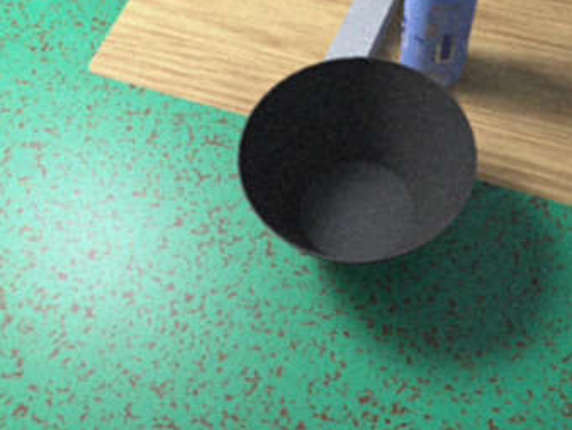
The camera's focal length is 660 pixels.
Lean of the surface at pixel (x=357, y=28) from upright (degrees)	90 deg
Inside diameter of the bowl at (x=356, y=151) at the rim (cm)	15.4 centimeters
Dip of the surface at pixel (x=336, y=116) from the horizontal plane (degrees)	66 deg
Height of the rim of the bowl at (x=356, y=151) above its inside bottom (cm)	8.2 centimeters
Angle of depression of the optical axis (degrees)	62 deg
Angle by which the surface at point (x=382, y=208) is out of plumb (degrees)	90 deg
